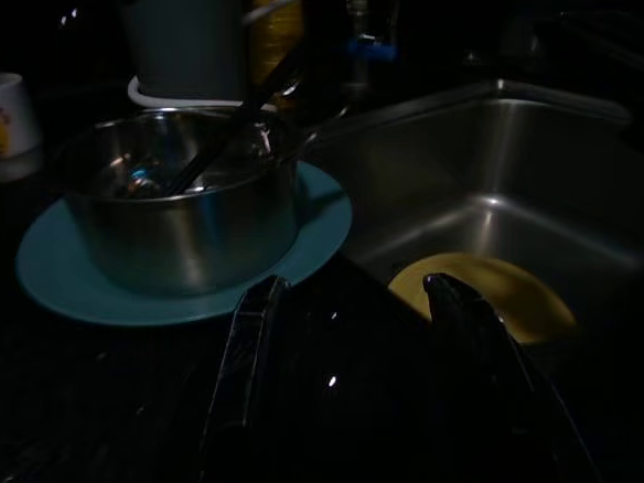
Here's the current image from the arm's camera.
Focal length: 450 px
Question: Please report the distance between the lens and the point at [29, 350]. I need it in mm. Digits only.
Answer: 214

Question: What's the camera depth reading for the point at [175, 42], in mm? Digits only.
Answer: 411

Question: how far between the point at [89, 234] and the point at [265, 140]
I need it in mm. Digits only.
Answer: 128

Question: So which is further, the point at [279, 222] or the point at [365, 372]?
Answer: point at [279, 222]

